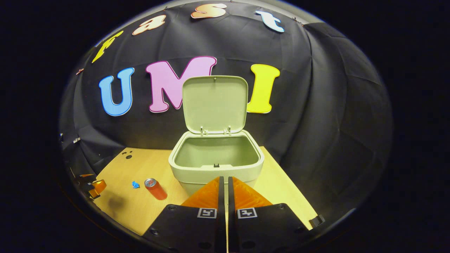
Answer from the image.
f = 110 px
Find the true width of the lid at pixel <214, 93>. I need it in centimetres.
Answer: About 18.5 centimetres.
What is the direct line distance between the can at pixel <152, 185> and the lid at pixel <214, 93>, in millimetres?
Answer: That's roughly 409 millimetres.
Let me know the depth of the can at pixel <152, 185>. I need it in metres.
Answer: Depth: 0.293 metres.
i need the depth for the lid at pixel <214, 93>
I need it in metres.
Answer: About 0.298 metres.
